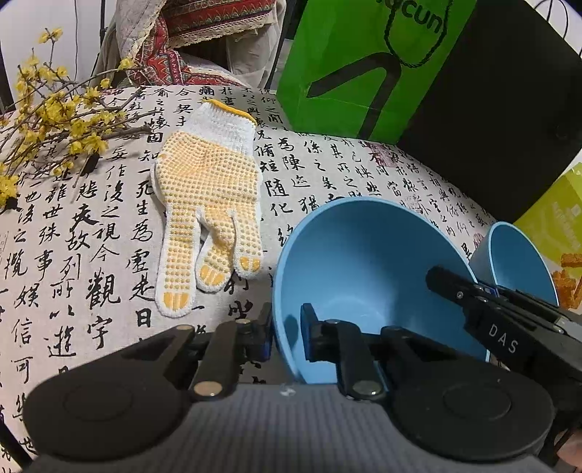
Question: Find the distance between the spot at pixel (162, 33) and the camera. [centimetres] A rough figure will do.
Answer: 49 cm

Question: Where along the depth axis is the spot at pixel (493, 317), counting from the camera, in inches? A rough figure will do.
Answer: 4 in

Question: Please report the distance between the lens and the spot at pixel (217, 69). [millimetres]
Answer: 719 mm

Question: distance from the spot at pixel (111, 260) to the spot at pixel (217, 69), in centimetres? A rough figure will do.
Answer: 79 cm

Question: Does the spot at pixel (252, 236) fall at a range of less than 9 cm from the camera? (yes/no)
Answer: no

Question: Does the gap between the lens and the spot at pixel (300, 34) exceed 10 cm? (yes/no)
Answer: yes

